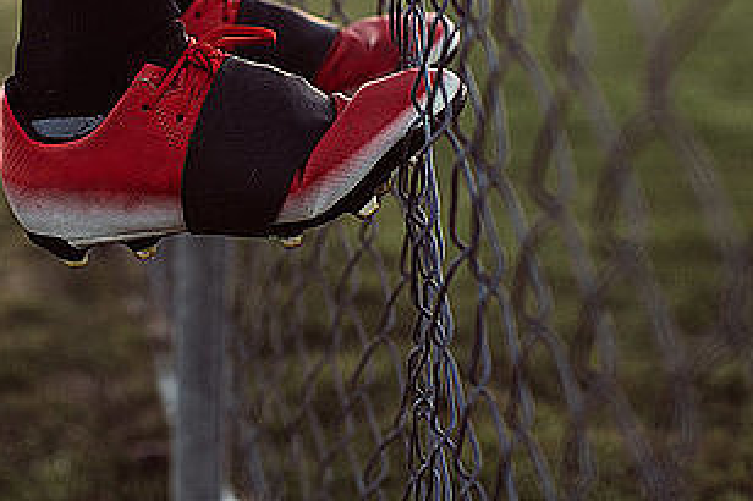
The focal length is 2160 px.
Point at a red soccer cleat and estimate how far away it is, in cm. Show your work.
Pixel: (216, 150)
Edge pixels: (6, 189), (455, 106)
Size in the image = √((455 - 6)² + (189 - 106)²) = 457 px
Actual size ≈ 26.5 cm
Depth = focal length × actual size / size in the image = 2160 × 26.5 / 457 = 125.3 cm
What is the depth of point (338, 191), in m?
1.230
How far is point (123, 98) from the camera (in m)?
1.252
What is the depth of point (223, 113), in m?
1.249
